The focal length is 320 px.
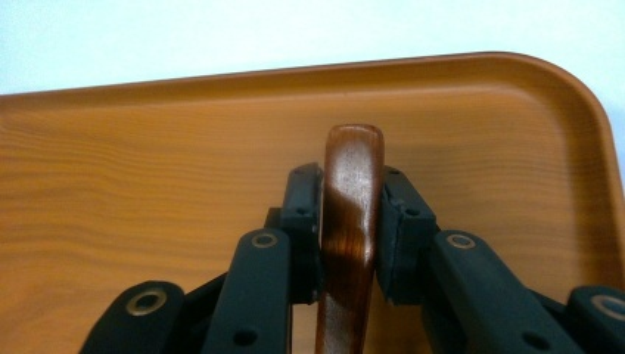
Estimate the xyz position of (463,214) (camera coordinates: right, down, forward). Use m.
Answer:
(0.053, 0.013, 0.111)

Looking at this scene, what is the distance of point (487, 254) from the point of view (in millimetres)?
66

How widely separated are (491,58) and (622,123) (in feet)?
0.158

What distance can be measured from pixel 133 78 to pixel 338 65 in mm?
142

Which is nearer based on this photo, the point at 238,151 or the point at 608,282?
the point at 608,282

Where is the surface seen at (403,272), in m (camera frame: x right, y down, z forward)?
(0.022, 0.022, 0.076)

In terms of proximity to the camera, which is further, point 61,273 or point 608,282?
point 61,273

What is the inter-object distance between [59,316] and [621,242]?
0.218 m

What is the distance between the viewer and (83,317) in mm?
145

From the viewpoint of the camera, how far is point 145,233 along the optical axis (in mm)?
152

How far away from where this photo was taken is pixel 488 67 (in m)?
0.122

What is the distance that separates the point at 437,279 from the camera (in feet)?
0.224

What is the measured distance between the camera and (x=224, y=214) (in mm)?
142

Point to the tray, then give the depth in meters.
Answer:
(149, 148), 0.172 meters

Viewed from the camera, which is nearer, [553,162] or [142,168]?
[553,162]

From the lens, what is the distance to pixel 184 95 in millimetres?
173

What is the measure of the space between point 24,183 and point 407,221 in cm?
23.3

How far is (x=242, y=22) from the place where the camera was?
0.190m
